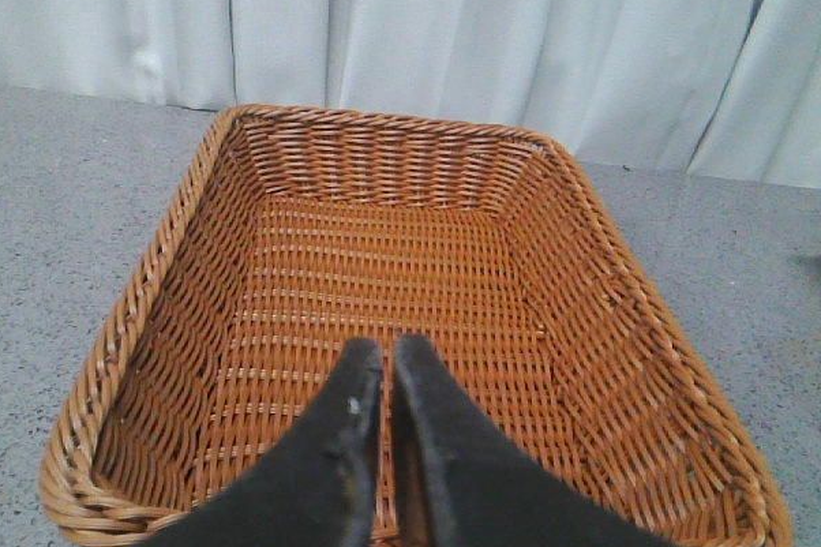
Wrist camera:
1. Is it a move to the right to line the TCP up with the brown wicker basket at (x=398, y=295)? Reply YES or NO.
YES
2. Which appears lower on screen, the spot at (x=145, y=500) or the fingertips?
the spot at (x=145, y=500)
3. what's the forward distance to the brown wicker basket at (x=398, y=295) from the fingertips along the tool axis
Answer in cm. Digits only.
25.5
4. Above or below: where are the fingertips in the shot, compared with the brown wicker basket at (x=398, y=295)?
below
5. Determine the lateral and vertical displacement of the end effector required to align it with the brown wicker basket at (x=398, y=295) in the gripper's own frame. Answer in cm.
right 1.2 and down 10.3
